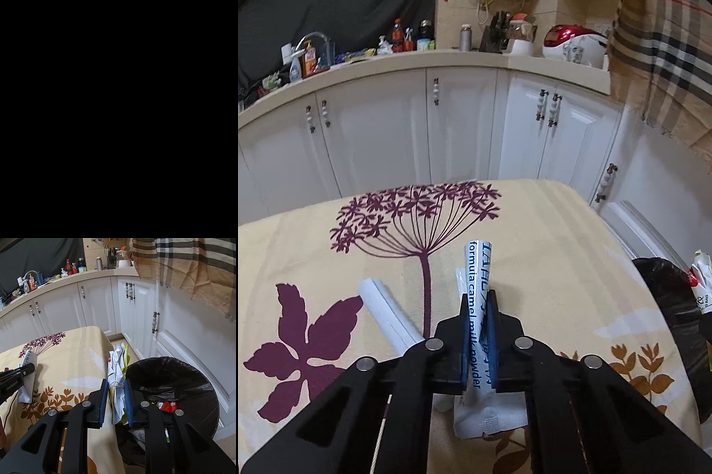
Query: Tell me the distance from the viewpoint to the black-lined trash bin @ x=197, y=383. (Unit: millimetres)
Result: Approx. 238 mm.
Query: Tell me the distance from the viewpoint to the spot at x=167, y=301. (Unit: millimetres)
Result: Approx. 396 mm.
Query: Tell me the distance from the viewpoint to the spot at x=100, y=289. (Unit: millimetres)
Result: Approx. 862 mm.
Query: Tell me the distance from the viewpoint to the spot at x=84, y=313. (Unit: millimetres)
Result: Approx. 971 mm.
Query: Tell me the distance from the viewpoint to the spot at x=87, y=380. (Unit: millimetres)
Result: Approx. 169 mm.
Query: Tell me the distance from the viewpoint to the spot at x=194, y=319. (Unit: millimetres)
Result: Approx. 296 mm.
